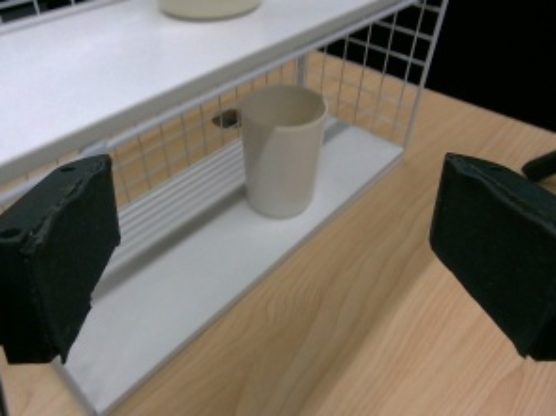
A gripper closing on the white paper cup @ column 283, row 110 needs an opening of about 63 millimetres.
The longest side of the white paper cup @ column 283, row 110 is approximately 119 millimetres.
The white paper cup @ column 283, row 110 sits 373 millimetres from the camera.
